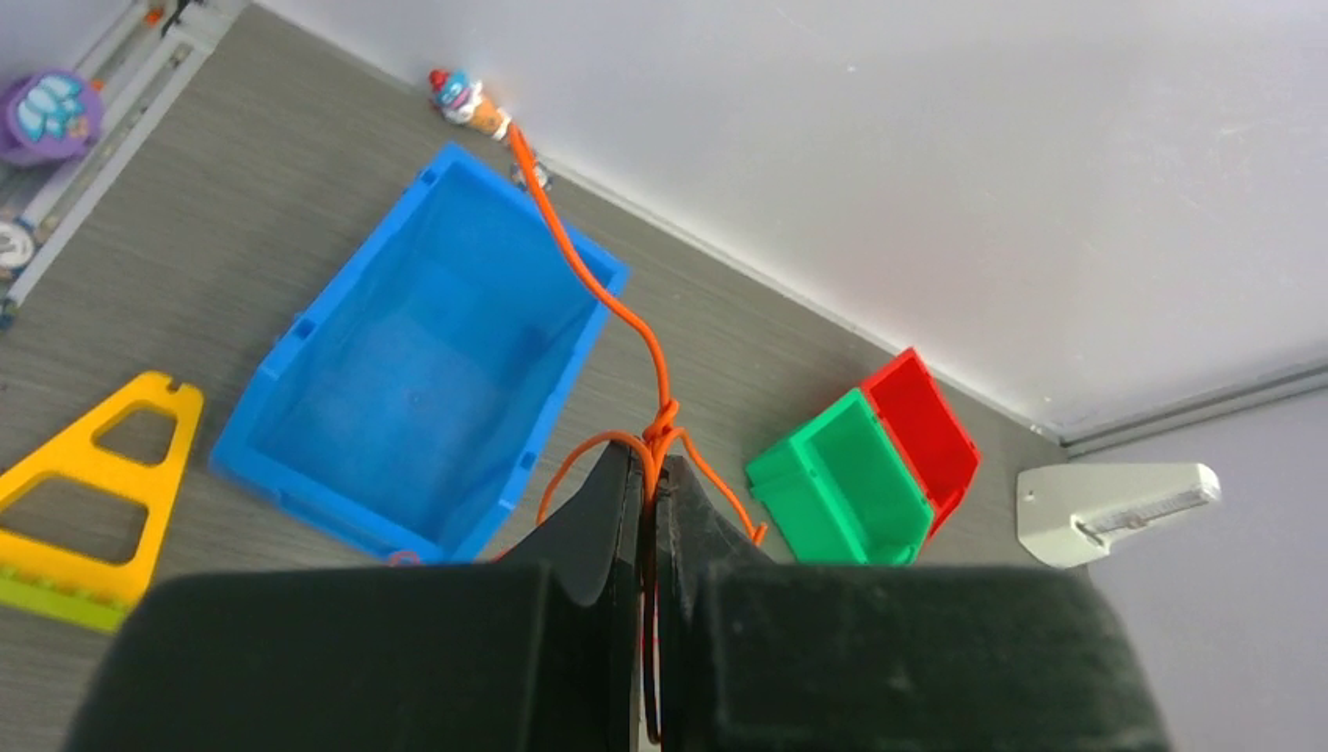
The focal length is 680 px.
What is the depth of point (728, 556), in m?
0.083
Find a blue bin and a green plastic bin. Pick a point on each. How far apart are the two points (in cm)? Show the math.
Blue bin: at (393, 415), depth ≈ 47.3 cm
Green plastic bin: at (827, 524), depth ≈ 57.3 cm
Difference across the image ≈ 34.2 cm
Depth difference = 57.3 - 47.3 = 10.0 cm
Straight-line distance = √(difference across the image² + depth difference²) = √(34.2² + 10.0²) = 35.6 cm
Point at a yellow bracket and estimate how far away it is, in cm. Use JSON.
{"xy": [66, 586], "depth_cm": 33.7}
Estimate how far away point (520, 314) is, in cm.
55.4
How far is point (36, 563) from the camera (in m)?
0.336
